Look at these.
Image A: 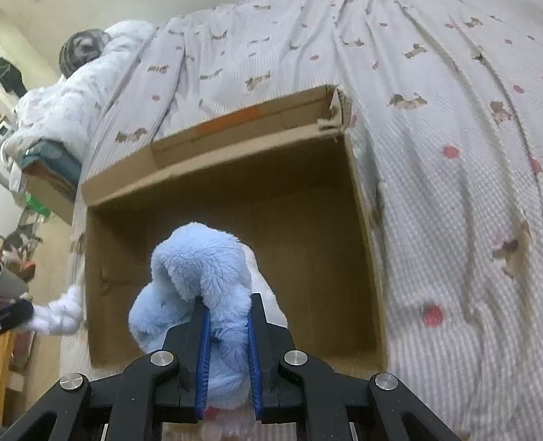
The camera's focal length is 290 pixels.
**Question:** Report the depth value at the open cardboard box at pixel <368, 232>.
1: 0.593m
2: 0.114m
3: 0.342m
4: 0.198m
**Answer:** 4

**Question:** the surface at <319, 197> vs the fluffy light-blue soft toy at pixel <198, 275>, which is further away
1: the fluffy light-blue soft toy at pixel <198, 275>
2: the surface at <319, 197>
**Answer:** 2

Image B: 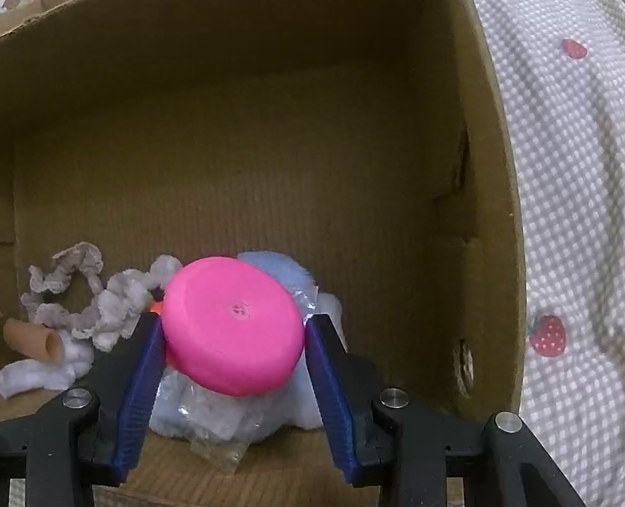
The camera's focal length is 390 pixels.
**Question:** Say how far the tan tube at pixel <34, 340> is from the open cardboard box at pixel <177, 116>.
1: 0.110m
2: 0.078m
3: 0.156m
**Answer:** 3

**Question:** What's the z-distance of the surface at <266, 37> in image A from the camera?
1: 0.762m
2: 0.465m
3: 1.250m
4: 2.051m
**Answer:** 1

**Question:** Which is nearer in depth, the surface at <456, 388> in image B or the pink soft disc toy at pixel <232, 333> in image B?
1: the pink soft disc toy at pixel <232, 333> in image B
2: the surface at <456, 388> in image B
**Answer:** 1

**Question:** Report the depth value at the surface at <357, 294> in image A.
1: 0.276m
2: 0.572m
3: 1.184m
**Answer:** 1

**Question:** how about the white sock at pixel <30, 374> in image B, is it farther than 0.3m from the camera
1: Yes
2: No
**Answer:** 2

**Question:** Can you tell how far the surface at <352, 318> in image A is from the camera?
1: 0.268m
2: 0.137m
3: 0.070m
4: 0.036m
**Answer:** 1

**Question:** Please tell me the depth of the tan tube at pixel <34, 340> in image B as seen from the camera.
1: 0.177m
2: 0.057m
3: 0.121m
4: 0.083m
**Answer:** 1

